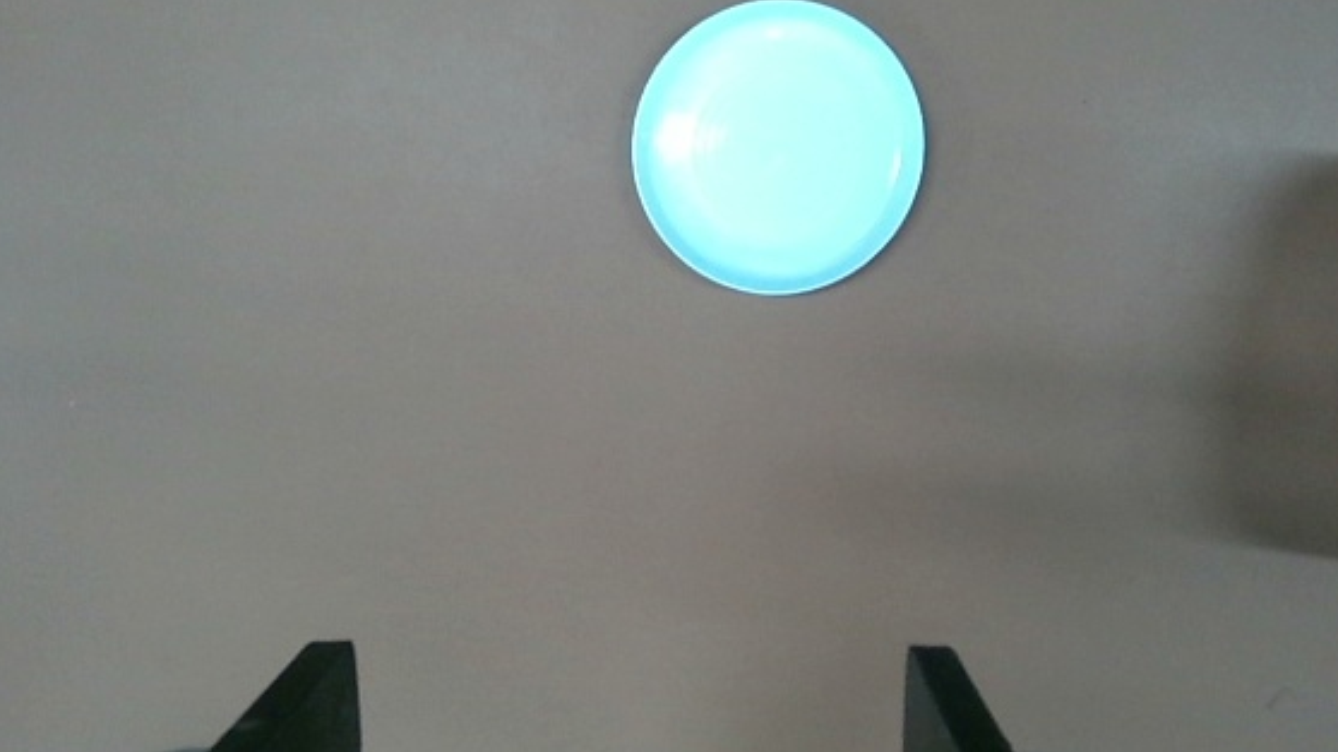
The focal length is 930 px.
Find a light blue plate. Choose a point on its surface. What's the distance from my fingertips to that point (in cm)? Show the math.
Where the fingertips would meet: at (631, 696), depth ≈ 16.4 cm
Light blue plate: at (781, 116), depth ≈ 60.2 cm
Forward = object depth − fingertip depth = 60.2 − 16.4 = 43.8 cm
Right of the fingertips ≈ 7.0 cm
Down from the fingertips ≈ -20.9 cm
Straight-line distance = √(forward² + right² + down²) = √(43.8² + 7.0² + (-20.9)²) = 49.0 cm
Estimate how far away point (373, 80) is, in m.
0.63
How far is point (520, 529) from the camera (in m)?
0.67
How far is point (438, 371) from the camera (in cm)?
65.7
